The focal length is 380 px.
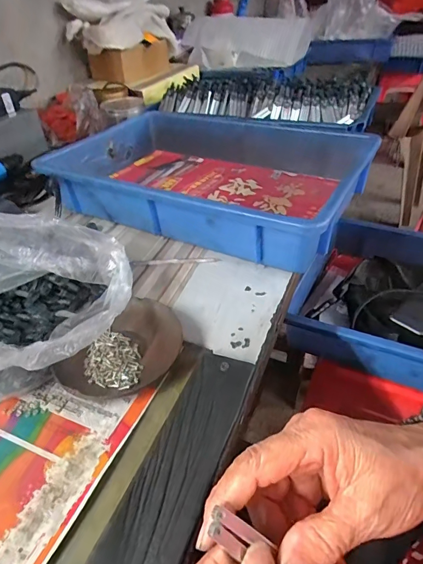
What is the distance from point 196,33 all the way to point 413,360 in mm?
1137

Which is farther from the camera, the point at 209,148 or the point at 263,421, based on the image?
the point at 263,421

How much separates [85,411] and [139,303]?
0.384 feet

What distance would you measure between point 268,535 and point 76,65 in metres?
0.970

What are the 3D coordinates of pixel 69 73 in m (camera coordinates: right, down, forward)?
(-0.319, -0.467, 0.846)

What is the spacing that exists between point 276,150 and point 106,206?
0.987 feet

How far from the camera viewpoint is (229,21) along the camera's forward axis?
1135 millimetres

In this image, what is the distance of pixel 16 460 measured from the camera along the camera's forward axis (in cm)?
27.9

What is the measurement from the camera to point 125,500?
243mm

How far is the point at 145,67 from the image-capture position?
33.78 inches

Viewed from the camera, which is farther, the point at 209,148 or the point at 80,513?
the point at 209,148

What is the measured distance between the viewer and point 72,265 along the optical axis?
0.407m

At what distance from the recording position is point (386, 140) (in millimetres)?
1486

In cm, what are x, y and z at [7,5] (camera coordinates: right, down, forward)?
(-37.3, -50.7, 69.0)

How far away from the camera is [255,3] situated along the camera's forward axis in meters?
1.642

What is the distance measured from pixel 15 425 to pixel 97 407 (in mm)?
64

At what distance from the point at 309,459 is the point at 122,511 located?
12.8cm

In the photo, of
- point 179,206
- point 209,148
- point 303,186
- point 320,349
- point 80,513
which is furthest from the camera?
point 209,148

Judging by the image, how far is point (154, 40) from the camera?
874 mm

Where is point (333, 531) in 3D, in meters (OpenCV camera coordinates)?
(0.058, 0.119, 0.179)

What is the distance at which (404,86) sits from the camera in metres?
2.098

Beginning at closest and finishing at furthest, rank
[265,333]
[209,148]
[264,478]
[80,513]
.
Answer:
[264,478], [80,513], [265,333], [209,148]

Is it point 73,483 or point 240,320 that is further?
point 240,320
